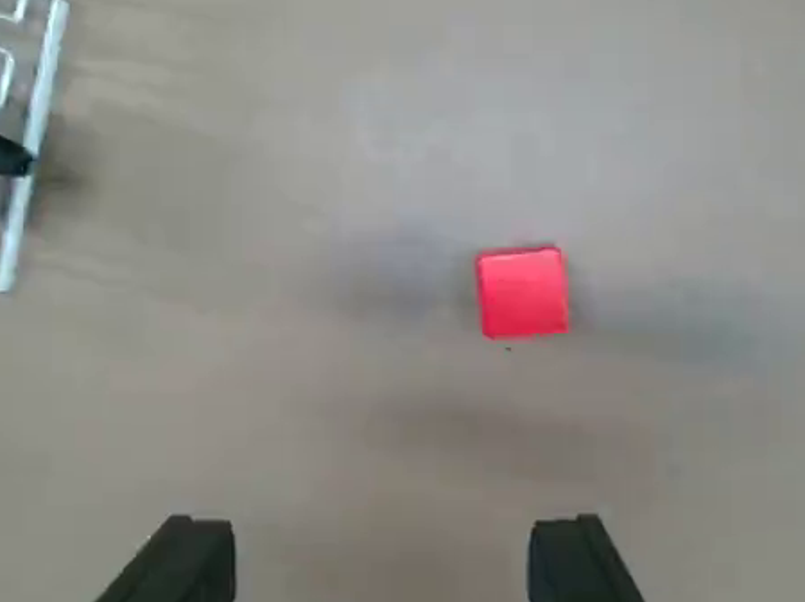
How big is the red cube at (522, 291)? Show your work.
True size ≈ 5.1 cm
Opposite edges: (475, 295), (567, 289)
Size in pixels = √((567 − 475)² + (295 − 289)²) = 92 px
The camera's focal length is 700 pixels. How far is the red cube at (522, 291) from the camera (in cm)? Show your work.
Depth = focal length × true size / size in pixels = 700 × 5.1 / 92 = 38.8 cm
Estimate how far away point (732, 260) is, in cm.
48.8
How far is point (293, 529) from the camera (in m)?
0.541
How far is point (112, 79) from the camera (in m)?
0.505
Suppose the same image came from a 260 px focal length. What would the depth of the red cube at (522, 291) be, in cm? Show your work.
Depth = focal length × true size / size in pixels = 260 × 5.1 / 92 = 14.4 cm
